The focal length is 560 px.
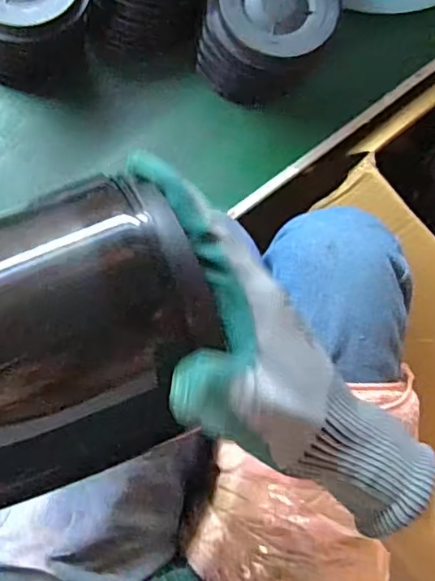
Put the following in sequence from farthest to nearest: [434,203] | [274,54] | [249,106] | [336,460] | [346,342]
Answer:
[434,203] > [249,106] > [274,54] > [346,342] > [336,460]

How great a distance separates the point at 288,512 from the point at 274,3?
1.362 ft

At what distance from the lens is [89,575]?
427mm

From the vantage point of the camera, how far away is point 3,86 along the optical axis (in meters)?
0.537

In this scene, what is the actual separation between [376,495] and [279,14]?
1.293 feet

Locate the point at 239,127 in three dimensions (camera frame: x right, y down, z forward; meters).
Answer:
(0.024, -0.175, 0.579)

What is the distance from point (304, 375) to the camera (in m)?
0.268

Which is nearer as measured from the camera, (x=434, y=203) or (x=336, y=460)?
(x=336, y=460)

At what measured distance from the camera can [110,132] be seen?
585mm

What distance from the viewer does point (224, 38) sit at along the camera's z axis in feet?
1.562

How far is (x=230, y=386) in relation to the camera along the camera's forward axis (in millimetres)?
208

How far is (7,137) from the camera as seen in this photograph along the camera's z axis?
53.8cm

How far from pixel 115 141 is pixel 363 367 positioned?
344 mm

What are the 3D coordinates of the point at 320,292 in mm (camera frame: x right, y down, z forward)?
(75, -1, 426)

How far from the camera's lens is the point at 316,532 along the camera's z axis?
428 mm

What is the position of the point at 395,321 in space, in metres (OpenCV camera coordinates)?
(0.131, 0.020, 0.438)

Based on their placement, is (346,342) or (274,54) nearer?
(346,342)

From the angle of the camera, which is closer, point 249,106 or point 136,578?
point 136,578

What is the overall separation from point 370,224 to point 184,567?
31.6 cm

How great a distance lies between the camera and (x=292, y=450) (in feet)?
0.848

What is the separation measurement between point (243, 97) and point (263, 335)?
1.237 feet

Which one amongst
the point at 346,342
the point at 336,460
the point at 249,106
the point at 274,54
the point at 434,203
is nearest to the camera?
the point at 336,460
